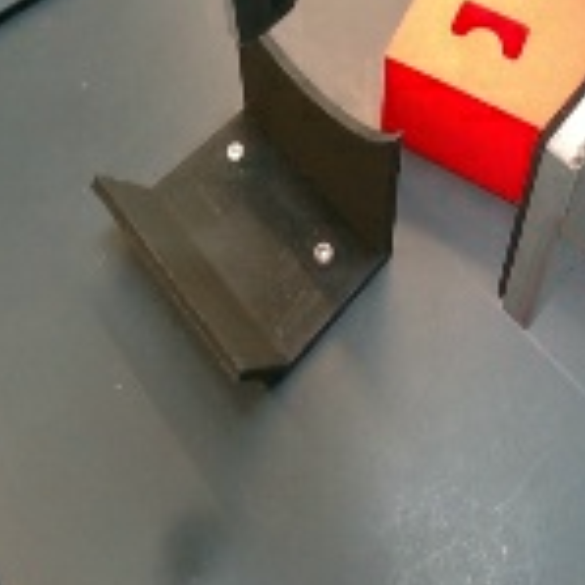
What's the range from the camera to the fixture at pixel (257, 237) (millimetres)? Tell me briefly. Depth: 341 millimetres.
Does the red board at pixel (492, 119) or the spot at pixel (477, 559) sit farther from the camera? Tell me briefly. I'd go with the red board at pixel (492, 119).
How far into the scene is the spot at pixel (406, 335), counting from the camera (millimetres)? Tell me briefly. Estimated at 319 millimetres.
